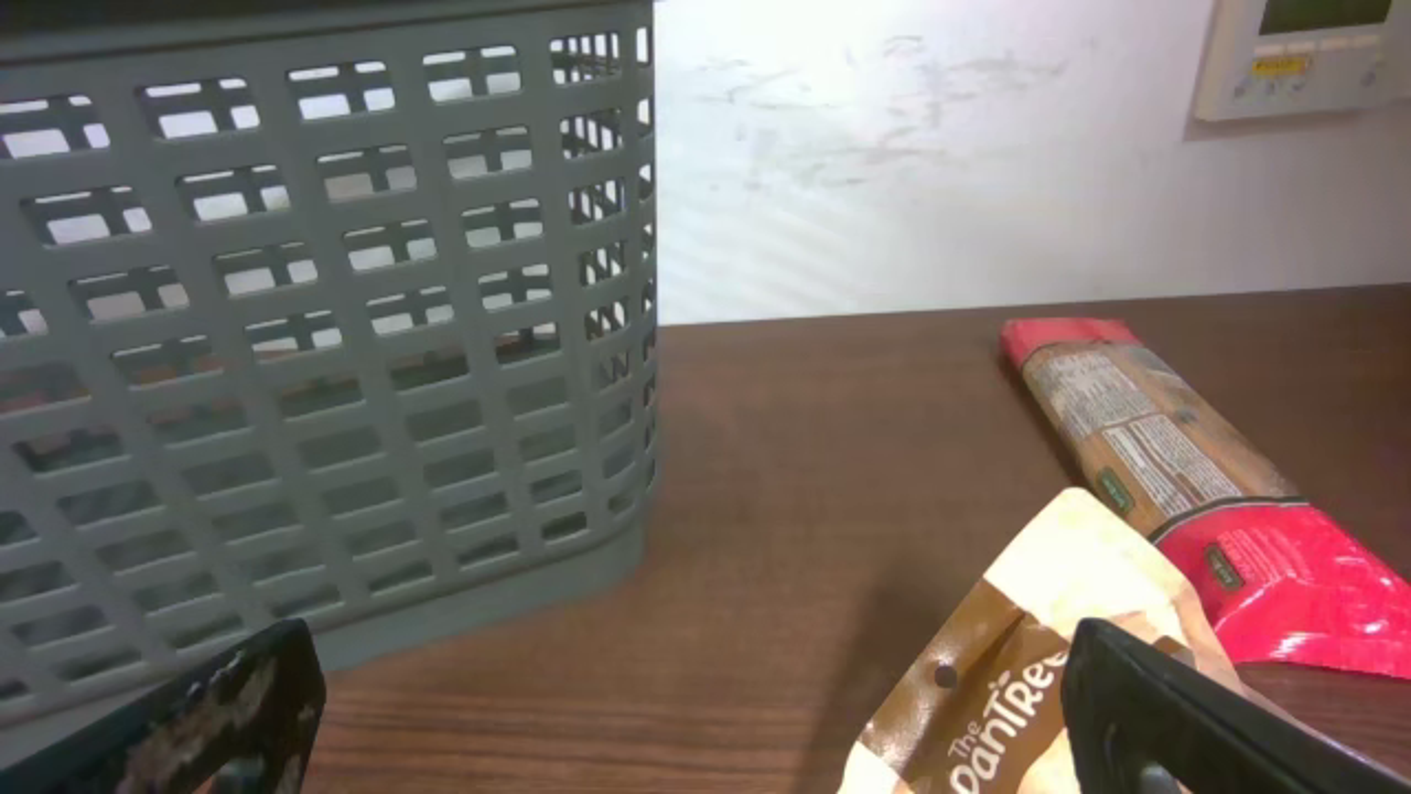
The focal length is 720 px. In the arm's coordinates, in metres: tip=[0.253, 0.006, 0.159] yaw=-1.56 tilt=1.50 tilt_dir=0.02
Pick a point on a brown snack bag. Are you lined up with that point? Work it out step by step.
Brown snack bag: pixel (1026, 664)
Spot straight below the gripper: below the image
Gap right in the image ≈ 0.090 m
Gap up in the image ≈ 0.086 m
Image right, in the arm's axes = (cos(yaw), sin(yaw)) = (cos(-1.56), sin(-1.56)) = (0.011, -1.000)
Image up, in the arm's axes = (-sin(yaw), cos(yaw)) = (1.000, 0.011)
Move = gap right × image right + gap up × image up = 0.090 × (0.011, -1.000) + 0.086 × (1.000, 0.011) = (0.087, -0.089) m
Target = tip + move = (0.253, 0.006) + (0.087, -0.089) = (0.340, -0.083) m
Length of the move = √(0.087² + (-0.089)²) = 0.124 m
Lined up (within 0.02 m)? 0.124 ≥ 0.02, so no
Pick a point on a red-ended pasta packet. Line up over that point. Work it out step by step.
Red-ended pasta packet: pixel (1180, 466)
Spot straight below the gripper: below the image
Gap right in the image ≈ 0.217 m
Gap up in the image ≈ 0.219 m
Image right, in the arm's axes = (cos(yaw), sin(yaw)) = (cos(-1.56), sin(-1.56)) = (0.011, -1.000)
Image up, in the arm's axes = (-sin(yaw), cos(yaw)) = (1.000, 0.011)
Move = gap right × image right + gap up × image up = 0.217 × (0.011, -1.000) + 0.219 × (1.000, 0.011) = (0.221, -0.215) m
Target = tip + move = (0.253, 0.006) + (0.221, -0.215) = (0.474, -0.209) m
Length of the move = √(0.221² + (-0.215)²) = 0.308 m
Already lined up (within 0.02 m)? 0.308 ≥ 0.02, so no
